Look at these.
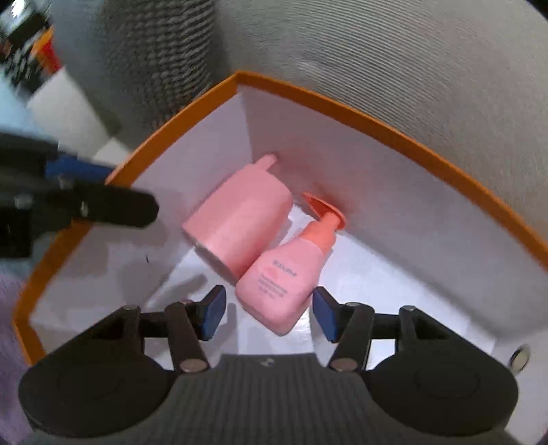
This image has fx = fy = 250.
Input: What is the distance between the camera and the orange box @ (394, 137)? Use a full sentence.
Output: In camera coordinates, the orange box @ (394, 137) has a depth of 10.7 cm.
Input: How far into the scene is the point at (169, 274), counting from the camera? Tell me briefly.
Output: The scene depth at the point at (169, 274) is 18.6 cm.
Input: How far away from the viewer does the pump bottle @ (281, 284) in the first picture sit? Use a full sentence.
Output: The pump bottle @ (281, 284) in the first picture appears at a camera distance of 14.3 cm.
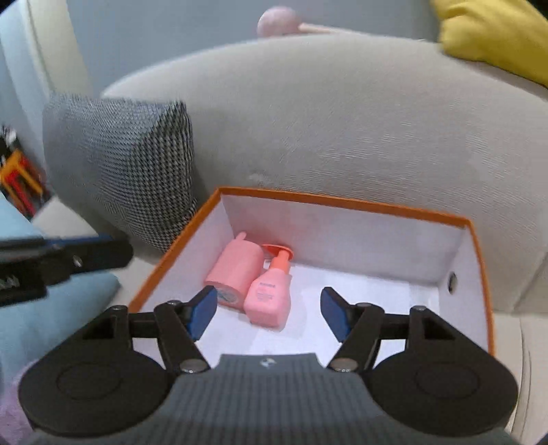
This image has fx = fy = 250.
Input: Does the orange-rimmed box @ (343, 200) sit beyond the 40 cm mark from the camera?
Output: No
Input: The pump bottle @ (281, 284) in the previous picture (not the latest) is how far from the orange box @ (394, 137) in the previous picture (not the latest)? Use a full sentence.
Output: As the crow flies, the orange box @ (394, 137) in the previous picture (not the latest) to the pump bottle @ (281, 284) in the previous picture (not the latest) is 9.8 cm.
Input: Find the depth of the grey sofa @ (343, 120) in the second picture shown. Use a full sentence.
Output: The z-distance from the camera to the grey sofa @ (343, 120) in the second picture shown is 24.1 cm.
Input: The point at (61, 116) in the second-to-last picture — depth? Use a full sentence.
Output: The point at (61, 116) in the second-to-last picture has a depth from the camera of 29.0 cm.
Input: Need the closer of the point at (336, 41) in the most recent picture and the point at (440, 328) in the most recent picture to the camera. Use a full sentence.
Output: Of the point at (336, 41) in the most recent picture and the point at (440, 328) in the most recent picture, the camera is closer to the point at (440, 328) in the most recent picture.
